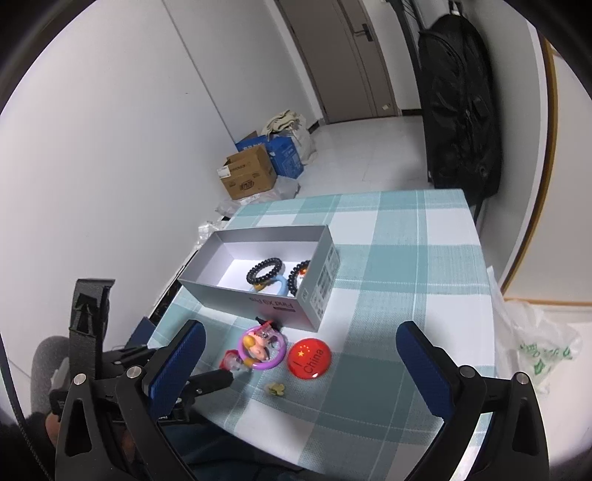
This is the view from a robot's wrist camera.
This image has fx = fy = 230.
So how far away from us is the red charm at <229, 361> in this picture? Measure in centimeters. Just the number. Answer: 21
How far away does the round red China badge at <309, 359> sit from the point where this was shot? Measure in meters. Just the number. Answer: 0.20
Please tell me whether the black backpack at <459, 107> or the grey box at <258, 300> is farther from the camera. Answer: black backpack
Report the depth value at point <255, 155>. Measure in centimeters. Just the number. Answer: 106
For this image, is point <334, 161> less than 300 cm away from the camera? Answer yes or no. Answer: Yes.
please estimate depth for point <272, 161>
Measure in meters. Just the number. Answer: 1.30
